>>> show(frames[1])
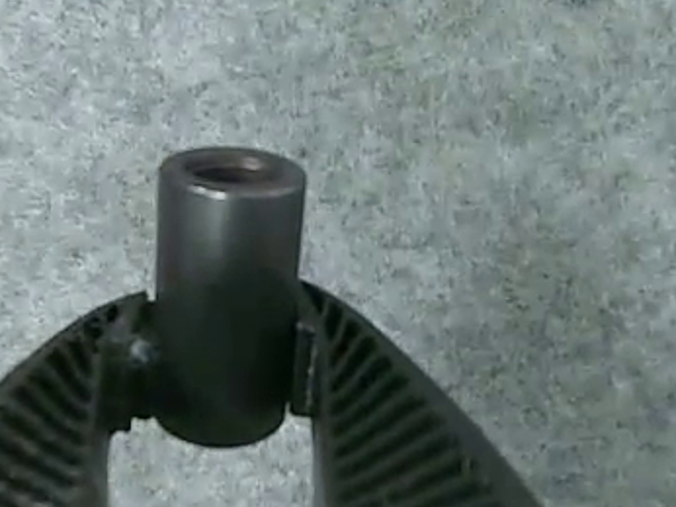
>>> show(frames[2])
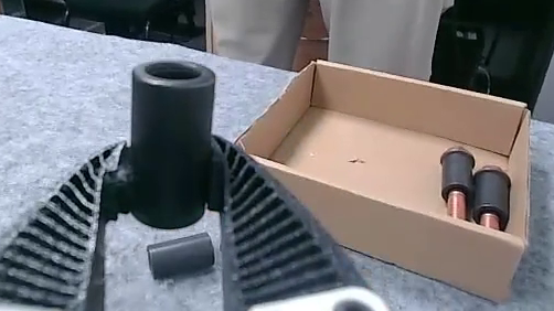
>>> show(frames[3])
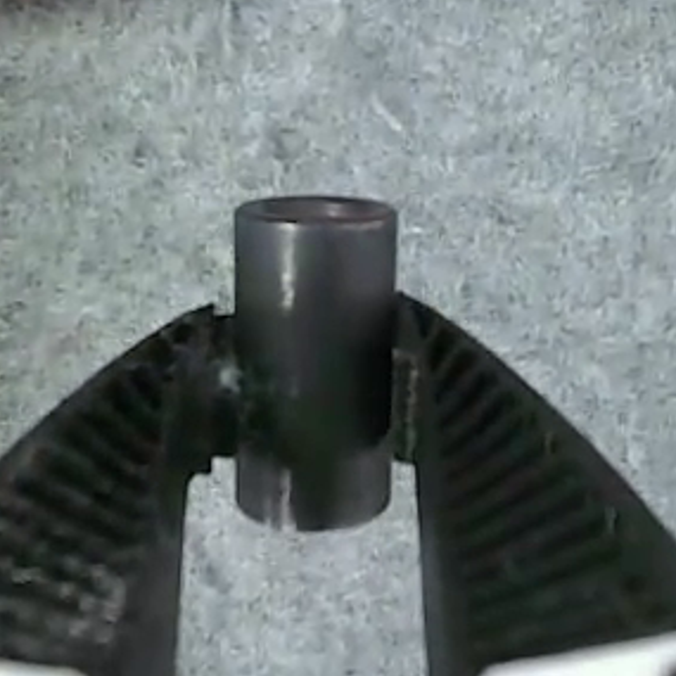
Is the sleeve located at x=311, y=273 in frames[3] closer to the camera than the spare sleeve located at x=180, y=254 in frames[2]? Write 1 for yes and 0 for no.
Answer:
1
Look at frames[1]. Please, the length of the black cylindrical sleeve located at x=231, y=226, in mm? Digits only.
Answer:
41
